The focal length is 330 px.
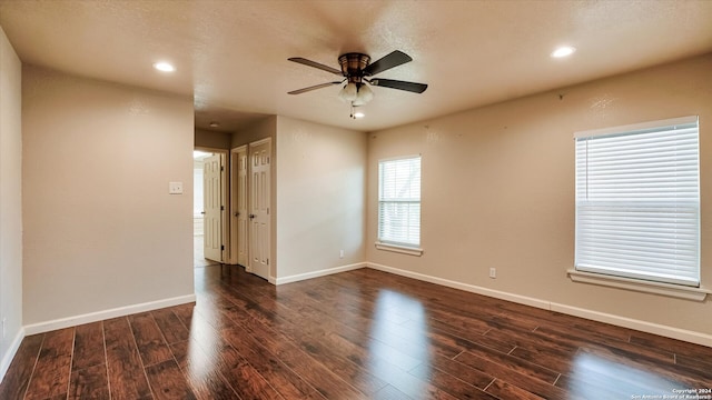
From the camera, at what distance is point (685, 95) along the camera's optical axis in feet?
9.25

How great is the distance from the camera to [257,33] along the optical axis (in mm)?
2361

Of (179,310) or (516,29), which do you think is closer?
(516,29)

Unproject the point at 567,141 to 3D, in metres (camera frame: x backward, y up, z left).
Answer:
(-3.46, 0.62, -2.24)

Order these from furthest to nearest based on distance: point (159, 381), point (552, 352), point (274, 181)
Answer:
1. point (274, 181)
2. point (552, 352)
3. point (159, 381)

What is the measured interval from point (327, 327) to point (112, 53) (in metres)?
3.00

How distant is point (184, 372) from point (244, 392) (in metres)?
0.56

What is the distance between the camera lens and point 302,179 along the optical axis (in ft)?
16.2

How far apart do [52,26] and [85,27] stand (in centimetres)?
20

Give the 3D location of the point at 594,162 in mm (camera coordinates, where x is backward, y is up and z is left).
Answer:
(-3318, 377, -2415)

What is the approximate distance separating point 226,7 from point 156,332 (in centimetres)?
277

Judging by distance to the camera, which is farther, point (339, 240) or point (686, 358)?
point (339, 240)

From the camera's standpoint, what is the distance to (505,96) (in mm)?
3764

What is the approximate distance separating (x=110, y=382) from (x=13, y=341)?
1.12 m

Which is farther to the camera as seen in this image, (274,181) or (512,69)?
(274,181)

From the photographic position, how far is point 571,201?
3453mm

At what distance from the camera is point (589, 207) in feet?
11.1

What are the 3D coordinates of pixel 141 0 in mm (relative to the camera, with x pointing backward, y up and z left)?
(-1979, 1205, 1293)

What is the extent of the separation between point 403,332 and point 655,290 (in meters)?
2.29

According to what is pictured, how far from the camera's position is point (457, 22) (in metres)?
2.22

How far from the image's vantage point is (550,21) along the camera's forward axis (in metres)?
2.20

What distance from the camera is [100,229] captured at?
3.28 metres

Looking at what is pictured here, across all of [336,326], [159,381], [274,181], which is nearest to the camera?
[159,381]
